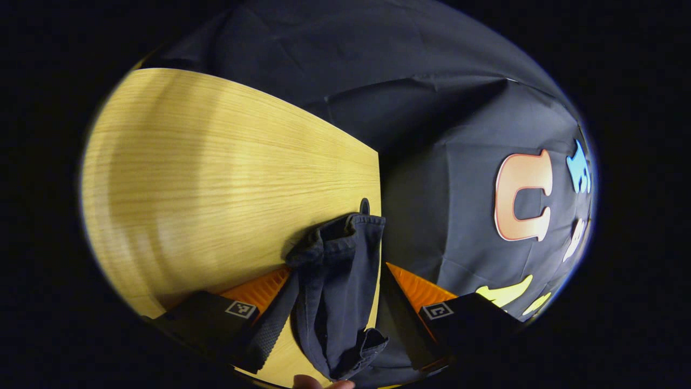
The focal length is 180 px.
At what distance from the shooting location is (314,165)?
180mm

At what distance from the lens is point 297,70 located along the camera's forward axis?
0.340 metres

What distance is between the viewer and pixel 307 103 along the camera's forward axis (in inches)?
18.04

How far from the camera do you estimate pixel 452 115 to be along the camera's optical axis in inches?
13.79

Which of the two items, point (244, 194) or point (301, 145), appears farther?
point (301, 145)

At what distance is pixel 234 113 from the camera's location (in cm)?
9.0

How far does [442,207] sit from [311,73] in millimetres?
539

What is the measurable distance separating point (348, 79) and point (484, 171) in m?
0.460

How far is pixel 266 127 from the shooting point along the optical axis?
119mm

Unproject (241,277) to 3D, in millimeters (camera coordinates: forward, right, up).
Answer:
(92, -72, -63)

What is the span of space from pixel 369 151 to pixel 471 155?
10.67 inches

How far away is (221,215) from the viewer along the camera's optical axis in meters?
0.086

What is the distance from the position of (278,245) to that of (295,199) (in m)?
0.049

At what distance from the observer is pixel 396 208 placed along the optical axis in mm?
442

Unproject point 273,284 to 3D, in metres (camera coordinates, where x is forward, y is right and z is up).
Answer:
(0.097, -0.049, -0.068)

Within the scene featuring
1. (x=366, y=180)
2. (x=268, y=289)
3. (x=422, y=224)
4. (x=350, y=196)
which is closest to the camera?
(x=268, y=289)

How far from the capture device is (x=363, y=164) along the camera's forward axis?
33.0cm

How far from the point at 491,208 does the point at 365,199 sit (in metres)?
0.349

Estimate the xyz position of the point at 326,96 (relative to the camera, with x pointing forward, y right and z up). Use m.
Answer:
(0.437, -0.057, 0.346)

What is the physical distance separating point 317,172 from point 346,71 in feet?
1.276

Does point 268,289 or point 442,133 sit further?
point 442,133

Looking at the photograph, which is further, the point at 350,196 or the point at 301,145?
the point at 350,196

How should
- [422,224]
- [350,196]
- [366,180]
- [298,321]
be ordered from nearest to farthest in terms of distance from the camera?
[298,321], [350,196], [366,180], [422,224]
